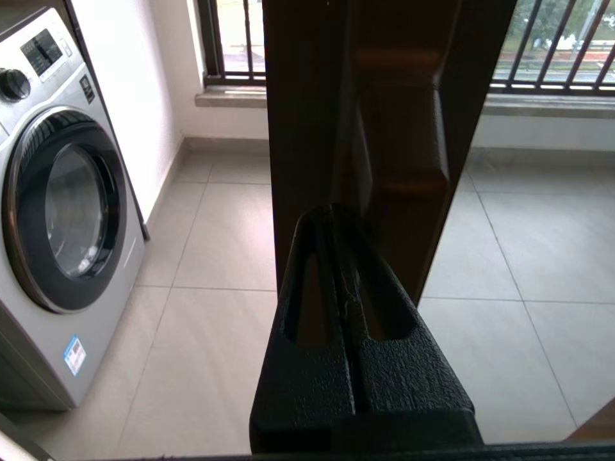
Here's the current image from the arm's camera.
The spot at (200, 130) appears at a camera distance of 6.6 feet.
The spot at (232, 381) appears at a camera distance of 4.0 feet.
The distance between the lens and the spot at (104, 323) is 3.9 feet.
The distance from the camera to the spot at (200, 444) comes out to 3.6 feet.
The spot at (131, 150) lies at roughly 4.6 feet from the camera.
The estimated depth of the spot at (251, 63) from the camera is 6.3 feet.
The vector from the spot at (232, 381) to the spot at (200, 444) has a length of 0.6 feet.
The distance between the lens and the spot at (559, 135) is 6.6 feet.
